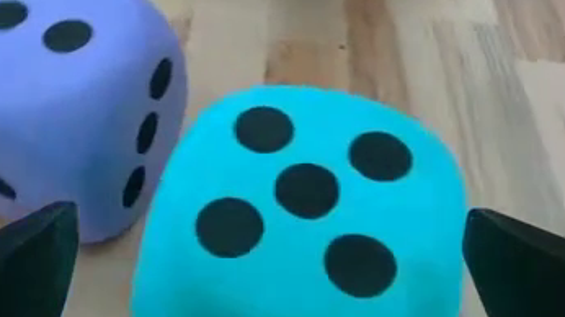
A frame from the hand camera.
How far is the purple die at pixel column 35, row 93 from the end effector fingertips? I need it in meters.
roughly 0.095 m

